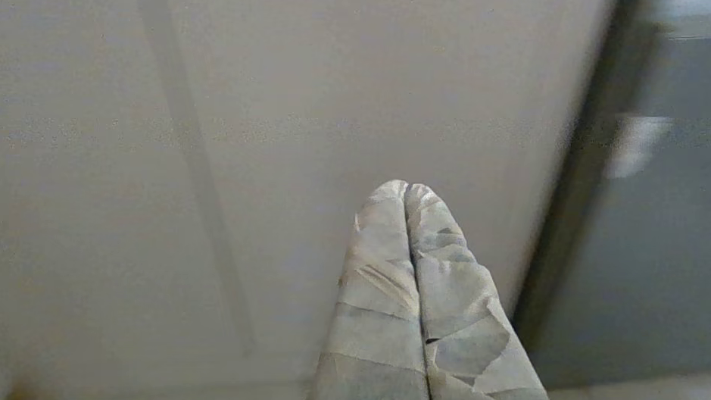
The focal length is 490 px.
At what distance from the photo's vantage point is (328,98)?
65.5cm

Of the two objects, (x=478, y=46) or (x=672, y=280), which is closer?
(x=478, y=46)

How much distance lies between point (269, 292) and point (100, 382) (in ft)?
1.60

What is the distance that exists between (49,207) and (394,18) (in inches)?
22.15

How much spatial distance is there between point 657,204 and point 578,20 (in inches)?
12.38

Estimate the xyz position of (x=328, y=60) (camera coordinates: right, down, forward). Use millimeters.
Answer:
(-34, -173, 620)

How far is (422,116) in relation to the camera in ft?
2.25

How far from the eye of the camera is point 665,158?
68.9 centimetres

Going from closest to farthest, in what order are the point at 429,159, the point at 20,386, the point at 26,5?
the point at 26,5 < the point at 429,159 < the point at 20,386

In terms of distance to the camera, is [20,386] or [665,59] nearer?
[665,59]

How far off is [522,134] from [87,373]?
982mm

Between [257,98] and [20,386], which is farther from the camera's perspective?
[20,386]

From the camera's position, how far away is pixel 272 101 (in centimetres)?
65.1

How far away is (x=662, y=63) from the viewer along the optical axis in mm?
597

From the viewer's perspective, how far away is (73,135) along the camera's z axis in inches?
25.80

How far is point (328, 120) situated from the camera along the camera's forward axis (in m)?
0.68

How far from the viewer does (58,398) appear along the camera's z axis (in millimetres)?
1081

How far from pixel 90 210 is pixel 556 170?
72.6 centimetres

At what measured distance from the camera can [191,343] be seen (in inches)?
38.94

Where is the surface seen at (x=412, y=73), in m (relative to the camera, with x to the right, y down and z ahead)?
(0.073, -0.162, 0.644)

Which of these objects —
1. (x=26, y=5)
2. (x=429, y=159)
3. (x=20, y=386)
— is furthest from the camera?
(x=20, y=386)

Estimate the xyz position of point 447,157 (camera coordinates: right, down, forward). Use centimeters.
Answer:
(13.8, -6.3, 73.9)

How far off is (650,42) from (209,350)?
3.051ft
